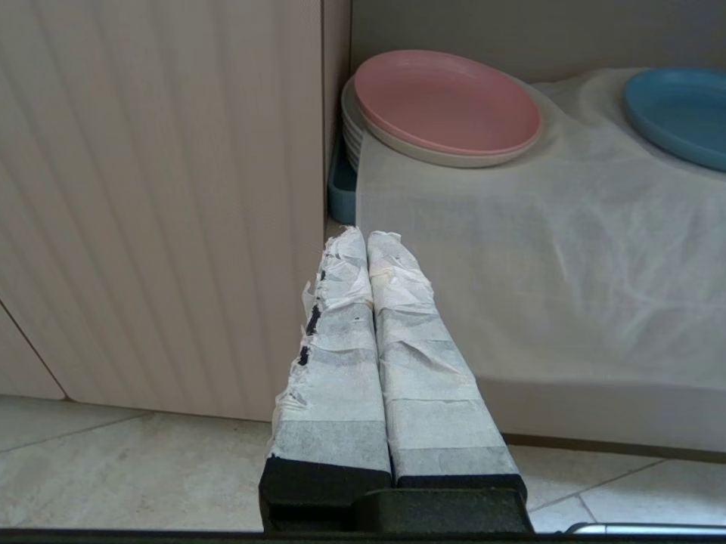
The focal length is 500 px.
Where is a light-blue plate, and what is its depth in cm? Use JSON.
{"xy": [718, 118], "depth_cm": 55.6}
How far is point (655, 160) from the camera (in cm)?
48.8
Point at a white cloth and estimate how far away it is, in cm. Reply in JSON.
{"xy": [614, 255], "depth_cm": 48.7}
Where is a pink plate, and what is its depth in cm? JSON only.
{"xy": [442, 100], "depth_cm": 56.7}
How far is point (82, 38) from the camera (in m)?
0.371
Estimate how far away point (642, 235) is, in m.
0.476
